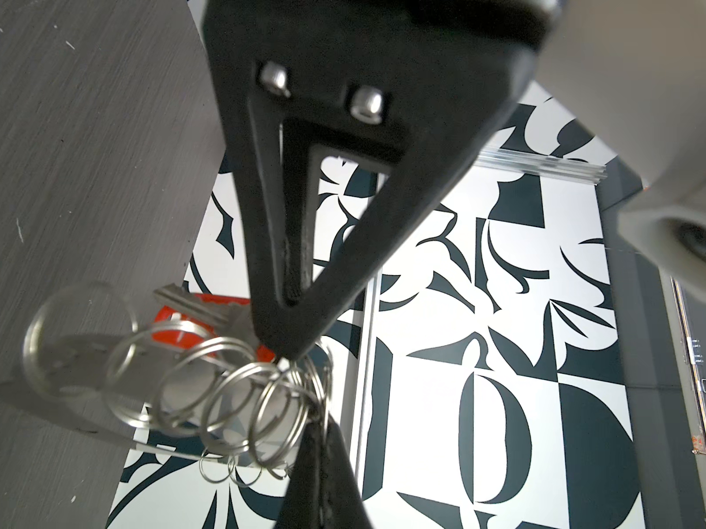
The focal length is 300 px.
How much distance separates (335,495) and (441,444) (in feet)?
2.014

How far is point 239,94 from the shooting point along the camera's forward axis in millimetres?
66

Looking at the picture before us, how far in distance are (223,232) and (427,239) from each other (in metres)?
0.481

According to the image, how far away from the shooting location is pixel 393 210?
66 millimetres

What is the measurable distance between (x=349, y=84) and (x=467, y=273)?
0.697 metres

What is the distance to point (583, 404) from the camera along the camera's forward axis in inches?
25.24

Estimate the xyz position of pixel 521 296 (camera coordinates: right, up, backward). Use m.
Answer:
(0.370, -0.068, -0.701)

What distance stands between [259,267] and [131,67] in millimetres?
467

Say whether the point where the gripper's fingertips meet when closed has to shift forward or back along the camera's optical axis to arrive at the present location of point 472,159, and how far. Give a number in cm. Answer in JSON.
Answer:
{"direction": "back", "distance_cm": 3.2}

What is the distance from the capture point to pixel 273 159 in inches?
3.20

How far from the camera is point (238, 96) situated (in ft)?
0.218

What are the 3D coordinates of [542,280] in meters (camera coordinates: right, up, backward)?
(0.422, -0.035, -0.719)

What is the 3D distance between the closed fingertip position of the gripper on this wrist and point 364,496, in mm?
570

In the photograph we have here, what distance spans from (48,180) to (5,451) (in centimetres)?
26.9

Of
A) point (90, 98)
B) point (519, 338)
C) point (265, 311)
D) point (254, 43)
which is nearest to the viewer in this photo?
point (254, 43)

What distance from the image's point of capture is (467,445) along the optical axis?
1.938ft

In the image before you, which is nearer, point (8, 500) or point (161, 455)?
point (8, 500)

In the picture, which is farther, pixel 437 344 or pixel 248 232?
pixel 437 344

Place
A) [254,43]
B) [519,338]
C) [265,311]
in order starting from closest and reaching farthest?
[254,43] < [265,311] < [519,338]

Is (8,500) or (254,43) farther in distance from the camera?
(8,500)

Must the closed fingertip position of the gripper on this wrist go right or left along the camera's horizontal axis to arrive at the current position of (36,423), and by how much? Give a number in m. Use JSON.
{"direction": "left", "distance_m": 0.349}

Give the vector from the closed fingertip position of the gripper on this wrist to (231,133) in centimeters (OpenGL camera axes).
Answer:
(-1.9, 8.2, 2.2)

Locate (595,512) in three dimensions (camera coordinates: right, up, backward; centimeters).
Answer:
(43.5, -42.0, -58.1)

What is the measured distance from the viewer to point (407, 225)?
6.7cm

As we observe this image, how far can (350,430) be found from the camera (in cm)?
56.8

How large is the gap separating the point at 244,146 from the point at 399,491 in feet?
2.129

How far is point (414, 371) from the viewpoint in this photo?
2.045 ft
